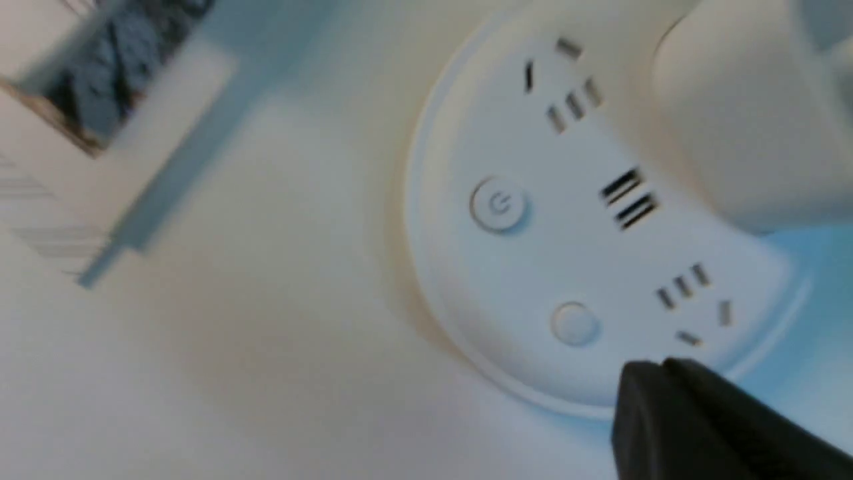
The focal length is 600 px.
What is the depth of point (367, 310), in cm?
20.3
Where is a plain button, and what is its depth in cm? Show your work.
Position in the image: (575, 323)
Edges: (553, 312), (594, 337)
Span in pixels = √((594 − 553)² + (337 − 312)²) = 48 px
Real span ≈ 1.5 cm
Depth = focal length × real span ÷ span in pixels = 600 × 1.5 ÷ 48 = 18.8 cm
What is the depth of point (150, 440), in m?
0.200
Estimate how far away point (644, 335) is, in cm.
18.1
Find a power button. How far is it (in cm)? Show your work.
Position in the image: (499, 203)
Edges: (470, 200), (527, 209)
Span in pixels = √((527 − 470)² + (209 − 200)²) = 58 px
Real span ≈ 1.6 cm
Depth = focal length × real span ÷ span in pixels = 600 × 1.6 ÷ 58 = 16.6 cm
